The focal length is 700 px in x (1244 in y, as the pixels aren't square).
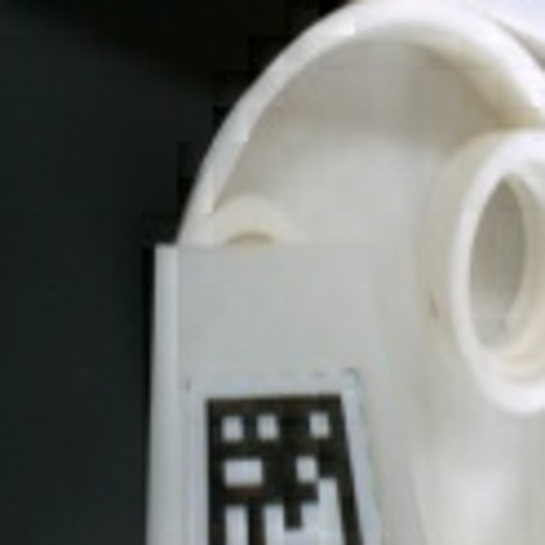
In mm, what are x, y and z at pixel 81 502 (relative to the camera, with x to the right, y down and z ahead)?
(-45, 31, 164)

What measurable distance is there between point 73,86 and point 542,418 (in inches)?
4.69

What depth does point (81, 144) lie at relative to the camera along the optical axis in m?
0.159

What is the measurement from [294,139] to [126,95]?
1.52 inches

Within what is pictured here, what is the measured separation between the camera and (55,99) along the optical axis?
0.517 ft

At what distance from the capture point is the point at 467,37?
5.61 inches

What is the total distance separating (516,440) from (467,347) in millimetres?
37

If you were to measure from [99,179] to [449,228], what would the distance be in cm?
7.8

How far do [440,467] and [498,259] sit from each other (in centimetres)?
3.8

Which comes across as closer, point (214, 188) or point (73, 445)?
point (214, 188)

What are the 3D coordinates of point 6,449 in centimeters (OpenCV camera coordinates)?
(-6.2, 2.3, 16.0)

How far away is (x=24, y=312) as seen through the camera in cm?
15.9

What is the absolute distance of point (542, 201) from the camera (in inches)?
6.21

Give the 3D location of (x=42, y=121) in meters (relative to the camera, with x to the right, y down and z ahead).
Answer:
(-0.052, -0.019, 0.157)

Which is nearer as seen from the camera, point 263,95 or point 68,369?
point 263,95

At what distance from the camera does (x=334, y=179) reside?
0.162 metres

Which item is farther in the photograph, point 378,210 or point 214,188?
point 378,210

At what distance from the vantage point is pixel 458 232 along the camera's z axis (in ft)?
0.459

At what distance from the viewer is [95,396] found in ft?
0.534

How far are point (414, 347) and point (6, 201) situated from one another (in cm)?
9.2

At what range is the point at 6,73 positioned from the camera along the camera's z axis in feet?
0.511
